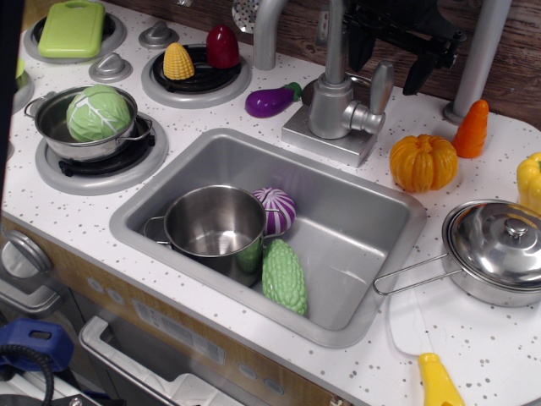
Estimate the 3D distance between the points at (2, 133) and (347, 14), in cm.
35.3
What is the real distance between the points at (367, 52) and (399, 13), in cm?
6.9
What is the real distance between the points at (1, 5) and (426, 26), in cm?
34.8
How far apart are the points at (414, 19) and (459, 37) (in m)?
0.039
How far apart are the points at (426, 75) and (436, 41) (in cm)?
2.8
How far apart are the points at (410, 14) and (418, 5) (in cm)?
1.1
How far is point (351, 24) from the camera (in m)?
0.446
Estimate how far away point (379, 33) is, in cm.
44.5
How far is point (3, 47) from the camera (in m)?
0.155
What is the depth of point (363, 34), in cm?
44.4
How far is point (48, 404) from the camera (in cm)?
27.4
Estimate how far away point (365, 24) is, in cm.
44.5
